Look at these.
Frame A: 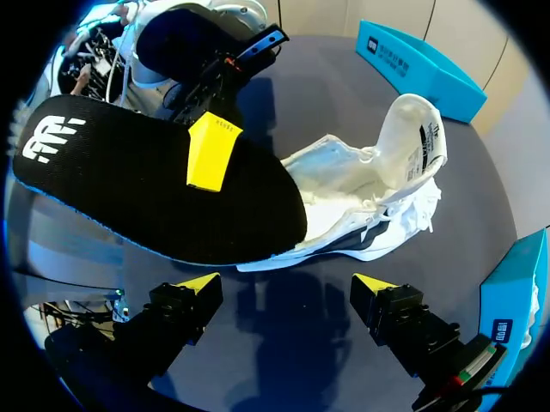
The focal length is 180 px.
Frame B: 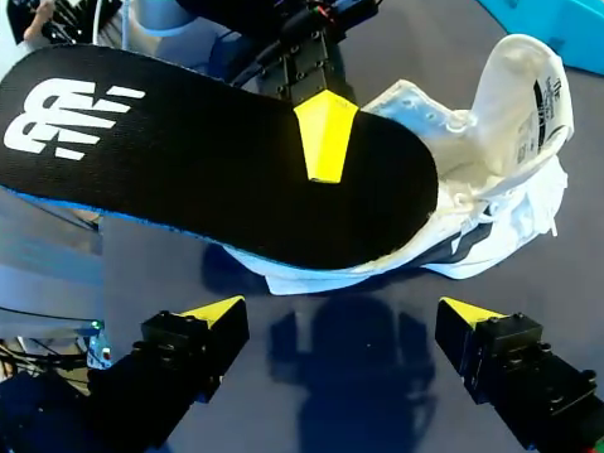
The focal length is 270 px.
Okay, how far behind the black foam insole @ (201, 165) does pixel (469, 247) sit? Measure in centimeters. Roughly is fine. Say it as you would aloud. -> seven centimetres
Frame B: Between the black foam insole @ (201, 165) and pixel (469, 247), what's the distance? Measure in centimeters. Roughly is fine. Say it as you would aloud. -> seventeen centimetres
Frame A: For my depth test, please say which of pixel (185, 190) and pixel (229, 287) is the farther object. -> pixel (229, 287)
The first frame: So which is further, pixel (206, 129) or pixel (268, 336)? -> pixel (268, 336)
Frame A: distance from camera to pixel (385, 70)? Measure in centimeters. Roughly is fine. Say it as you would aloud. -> thirty-three centimetres
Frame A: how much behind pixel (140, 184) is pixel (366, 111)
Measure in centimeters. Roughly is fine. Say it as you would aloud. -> twenty-three centimetres
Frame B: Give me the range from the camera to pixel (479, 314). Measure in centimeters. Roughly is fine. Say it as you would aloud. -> eight centimetres
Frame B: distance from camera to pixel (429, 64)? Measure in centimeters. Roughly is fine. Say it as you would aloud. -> twenty-six centimetres
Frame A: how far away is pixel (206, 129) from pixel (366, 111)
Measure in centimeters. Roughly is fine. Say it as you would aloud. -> thirty-three centimetres
